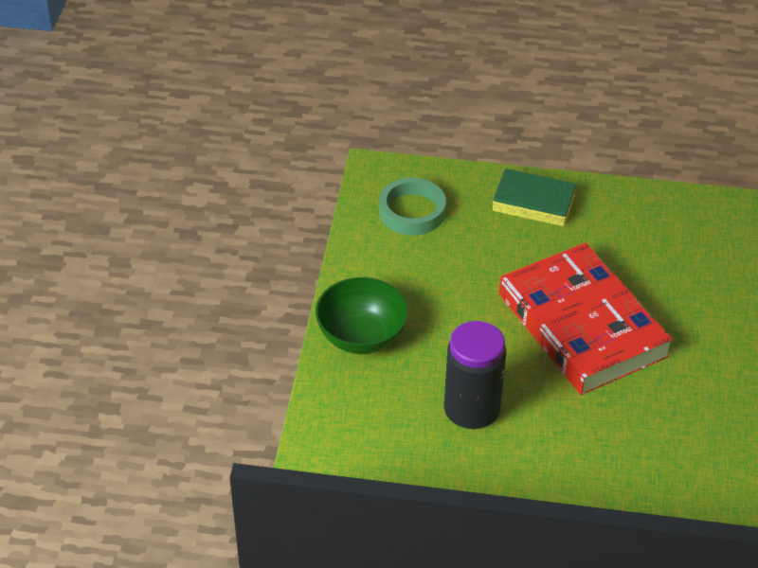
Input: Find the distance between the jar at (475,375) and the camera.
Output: Roughly 1.83 m
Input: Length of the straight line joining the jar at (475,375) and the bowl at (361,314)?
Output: Roughly 0.26 m
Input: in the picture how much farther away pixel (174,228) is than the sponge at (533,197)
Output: Roughly 1.15 m
